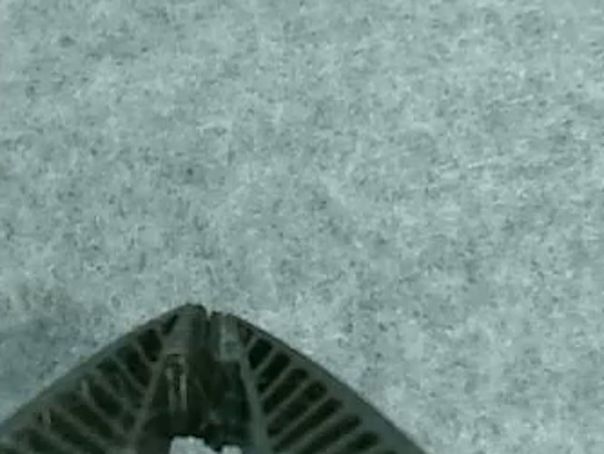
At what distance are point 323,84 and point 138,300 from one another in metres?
0.062

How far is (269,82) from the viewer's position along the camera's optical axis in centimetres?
18.2

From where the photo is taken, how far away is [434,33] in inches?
7.34

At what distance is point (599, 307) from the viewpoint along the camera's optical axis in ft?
0.544

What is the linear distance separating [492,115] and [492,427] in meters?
0.065

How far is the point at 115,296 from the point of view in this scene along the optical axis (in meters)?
0.166

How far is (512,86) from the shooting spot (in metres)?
0.182

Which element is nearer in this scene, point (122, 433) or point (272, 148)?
point (122, 433)

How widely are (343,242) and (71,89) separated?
7.1 centimetres

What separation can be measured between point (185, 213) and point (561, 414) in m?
0.083

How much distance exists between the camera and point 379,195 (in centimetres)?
17.3

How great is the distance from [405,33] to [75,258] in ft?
0.292

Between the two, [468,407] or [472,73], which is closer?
[468,407]

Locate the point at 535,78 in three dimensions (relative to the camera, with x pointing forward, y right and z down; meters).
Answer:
(0.182, 0.052, -0.033)

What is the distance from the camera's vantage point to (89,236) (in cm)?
17.0

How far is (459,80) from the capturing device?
0.598 feet

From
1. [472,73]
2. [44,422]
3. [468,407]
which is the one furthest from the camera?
[472,73]

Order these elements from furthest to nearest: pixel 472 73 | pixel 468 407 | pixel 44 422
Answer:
1. pixel 472 73
2. pixel 468 407
3. pixel 44 422

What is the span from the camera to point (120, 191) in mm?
173

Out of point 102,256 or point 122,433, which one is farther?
point 102,256

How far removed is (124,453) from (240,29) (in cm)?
11.6

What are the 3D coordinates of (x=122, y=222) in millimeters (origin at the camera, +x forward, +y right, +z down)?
(171, -38, -1)

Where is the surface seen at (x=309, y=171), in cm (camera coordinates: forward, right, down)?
(17.5, 0.2, -1.2)
